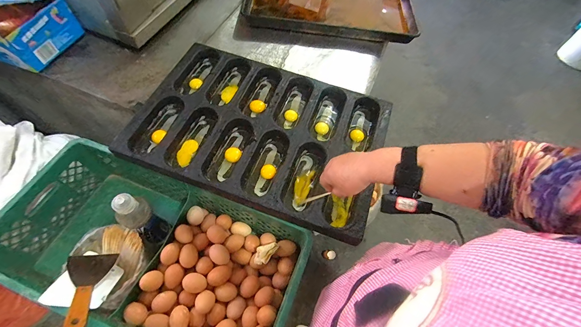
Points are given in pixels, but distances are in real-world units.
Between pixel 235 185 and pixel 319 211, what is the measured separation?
0.624 ft

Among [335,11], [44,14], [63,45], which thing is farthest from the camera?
[335,11]

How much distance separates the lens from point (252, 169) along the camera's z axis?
64.9 cm

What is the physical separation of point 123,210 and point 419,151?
57.7cm

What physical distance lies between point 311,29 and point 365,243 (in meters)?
0.997

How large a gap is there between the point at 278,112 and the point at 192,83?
0.854 ft

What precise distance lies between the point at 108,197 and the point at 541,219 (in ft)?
3.189

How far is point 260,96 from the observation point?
77.5 cm

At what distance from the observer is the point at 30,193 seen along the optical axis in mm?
657

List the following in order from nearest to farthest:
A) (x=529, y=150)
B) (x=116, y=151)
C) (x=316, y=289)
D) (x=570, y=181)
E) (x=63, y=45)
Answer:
(x=570, y=181) → (x=529, y=150) → (x=116, y=151) → (x=63, y=45) → (x=316, y=289)

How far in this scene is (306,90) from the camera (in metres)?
0.788

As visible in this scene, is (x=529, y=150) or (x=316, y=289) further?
(x=316, y=289)

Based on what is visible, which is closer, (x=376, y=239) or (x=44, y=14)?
(x=44, y=14)

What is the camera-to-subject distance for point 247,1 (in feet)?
3.310

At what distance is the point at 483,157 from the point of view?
0.347 metres

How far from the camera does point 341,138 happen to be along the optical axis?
2.317ft

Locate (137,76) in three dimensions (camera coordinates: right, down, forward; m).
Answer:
(-0.473, -0.269, 0.845)

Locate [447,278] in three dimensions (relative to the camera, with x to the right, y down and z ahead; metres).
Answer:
(0.144, 0.105, 0.252)

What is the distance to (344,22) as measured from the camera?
106.2cm

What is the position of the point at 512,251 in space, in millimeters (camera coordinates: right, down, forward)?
(186, 74, 230)

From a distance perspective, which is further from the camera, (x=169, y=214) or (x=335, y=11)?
(x=335, y=11)

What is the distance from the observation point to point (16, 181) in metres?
0.639

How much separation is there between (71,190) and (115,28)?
48.3 cm
